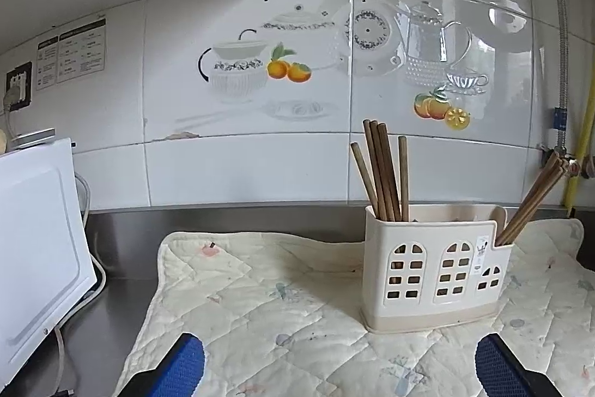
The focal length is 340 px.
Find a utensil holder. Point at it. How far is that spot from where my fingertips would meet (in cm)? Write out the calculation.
Where the fingertips would meet: pixel (339, 328), depth ≈ 13.1 cm
Utensil holder: pixel (434, 270), depth ≈ 37.6 cm
Ahead = object depth - fingertip depth = 37.6 - 13.1 = 24.5 cm
Right of the fingertips ≈ 10.9 cm
Down from the fingertips ≈ -0.1 cm
Total distance = √(ahead² + right² + down²) = √(24.5² + 10.9² + (-0.1)²) = 26.8 cm
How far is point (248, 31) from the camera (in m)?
0.417
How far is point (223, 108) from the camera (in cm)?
45.7
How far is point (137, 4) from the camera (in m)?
0.365
